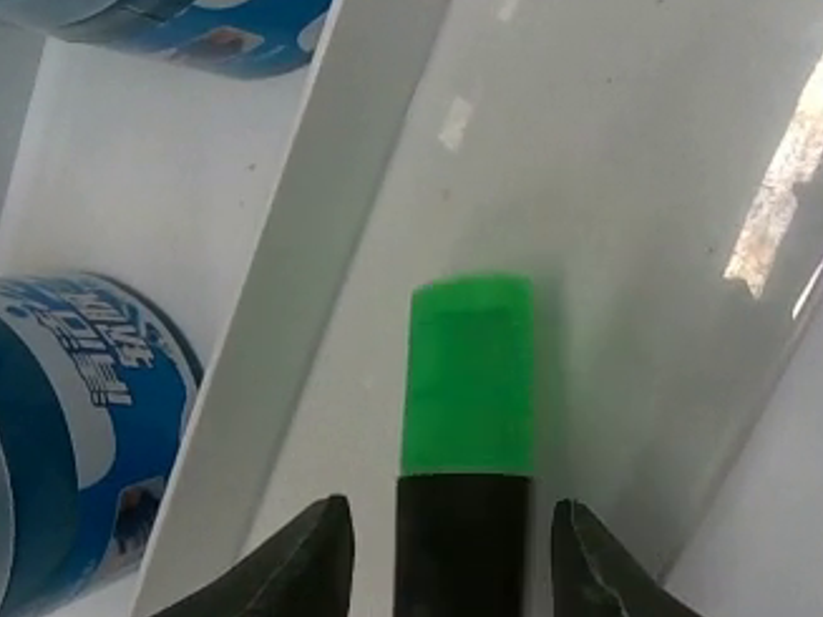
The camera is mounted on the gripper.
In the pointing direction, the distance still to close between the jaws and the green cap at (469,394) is 0.017 m.
